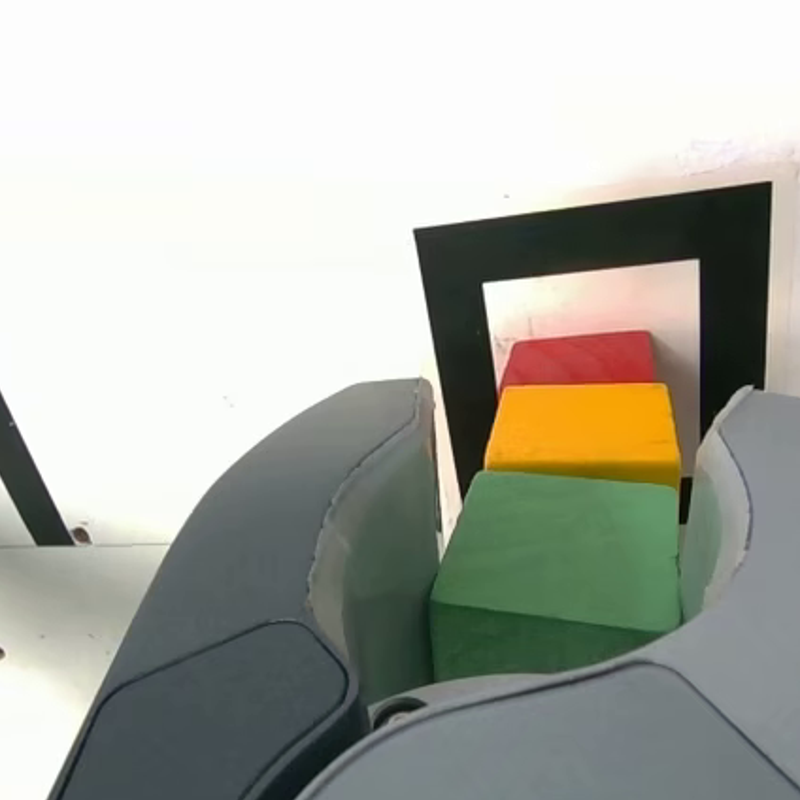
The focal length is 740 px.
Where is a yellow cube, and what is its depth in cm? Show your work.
Pixel: (612, 433)
Endpoints: (496, 419), (677, 436)
Span in pixels = sqrt((677 - 496)^2 + (436 - 419)^2) = 182 px
Physical span ≈ 4.1 cm
Depth = focal length * physical span / span in pixels = 740 * 4.1 / 182 = 16.7 cm
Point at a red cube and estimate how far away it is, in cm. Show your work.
Pixel: (595, 357)
Endpoints: (509, 363), (652, 356)
Span in pixels = sqrt((652 - 509)^2 + (363 - 356)^2) = 143 px
Physical span ≈ 4.0 cm
Depth = focal length * physical span / span in pixels = 740 * 4.0 / 143 = 20.7 cm
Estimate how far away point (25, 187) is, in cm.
23.5
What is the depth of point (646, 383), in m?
0.180
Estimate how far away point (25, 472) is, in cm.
29.5
